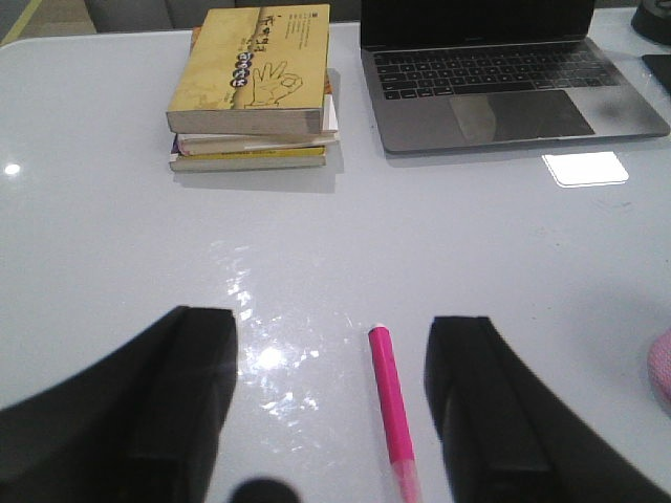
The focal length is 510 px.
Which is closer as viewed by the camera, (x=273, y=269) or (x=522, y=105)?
(x=273, y=269)

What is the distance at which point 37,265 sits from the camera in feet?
1.42

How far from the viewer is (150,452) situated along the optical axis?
7.6 centimetres

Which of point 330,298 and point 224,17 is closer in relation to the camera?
point 330,298

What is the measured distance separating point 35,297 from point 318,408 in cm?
24.4

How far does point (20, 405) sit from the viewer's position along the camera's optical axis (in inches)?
2.90

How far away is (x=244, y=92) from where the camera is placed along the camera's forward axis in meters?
0.49

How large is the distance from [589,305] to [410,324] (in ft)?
0.46

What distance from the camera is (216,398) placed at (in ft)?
0.31

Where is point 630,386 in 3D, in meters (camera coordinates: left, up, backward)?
(-0.202, -0.108, -0.356)

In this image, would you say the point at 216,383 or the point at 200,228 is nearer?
the point at 216,383

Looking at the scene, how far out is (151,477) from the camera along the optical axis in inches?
2.96

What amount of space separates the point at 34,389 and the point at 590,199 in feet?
1.58

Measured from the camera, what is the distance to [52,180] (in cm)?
50.5

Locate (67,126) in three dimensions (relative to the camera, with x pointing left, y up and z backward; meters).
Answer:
(0.293, 0.111, -0.566)

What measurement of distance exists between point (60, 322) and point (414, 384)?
0.27 metres

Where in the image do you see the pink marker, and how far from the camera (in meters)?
(391, 405), 0.333 meters

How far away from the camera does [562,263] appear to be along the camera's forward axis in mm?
430
